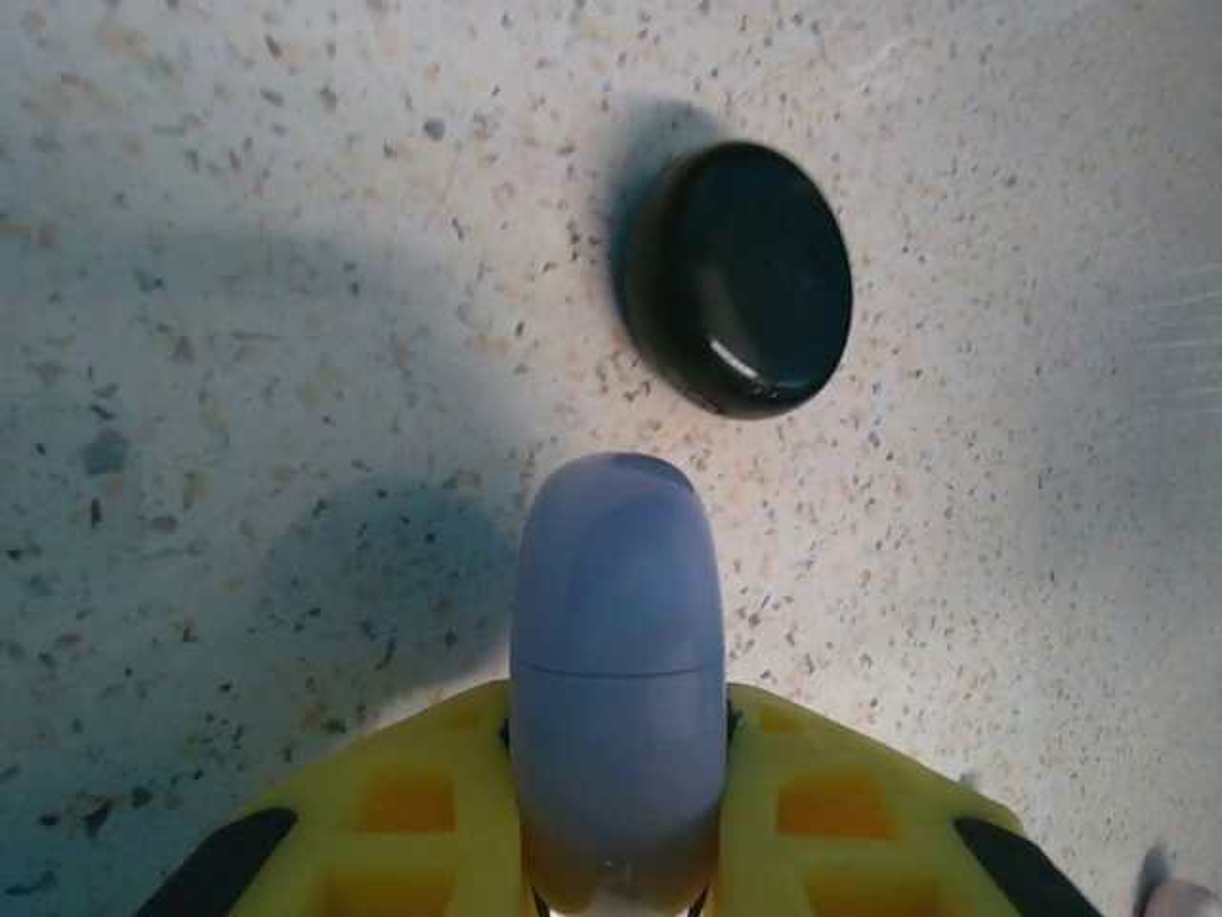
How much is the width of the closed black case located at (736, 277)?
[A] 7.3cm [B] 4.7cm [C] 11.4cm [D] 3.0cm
B
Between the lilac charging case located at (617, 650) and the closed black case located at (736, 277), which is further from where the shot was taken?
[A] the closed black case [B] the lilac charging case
A
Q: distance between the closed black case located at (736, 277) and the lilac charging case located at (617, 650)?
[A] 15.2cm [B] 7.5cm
B
